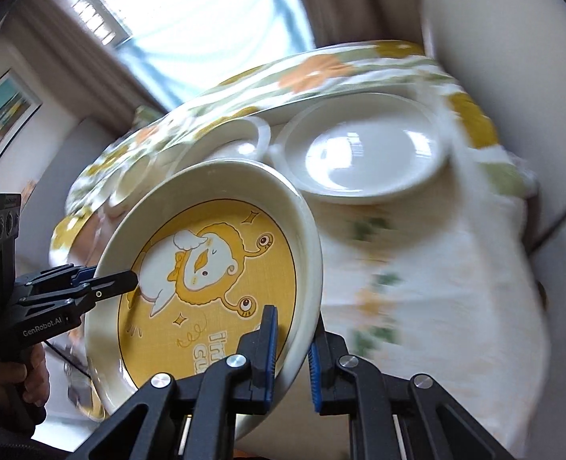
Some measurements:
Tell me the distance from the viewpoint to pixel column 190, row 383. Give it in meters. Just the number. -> 0.067
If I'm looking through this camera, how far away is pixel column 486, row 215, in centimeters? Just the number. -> 12.6
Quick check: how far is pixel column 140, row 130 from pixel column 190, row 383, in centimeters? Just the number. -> 159.6
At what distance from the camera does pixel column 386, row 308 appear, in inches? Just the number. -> 6.5
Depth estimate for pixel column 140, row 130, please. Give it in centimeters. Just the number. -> 123.9
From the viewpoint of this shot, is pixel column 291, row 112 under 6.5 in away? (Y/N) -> N
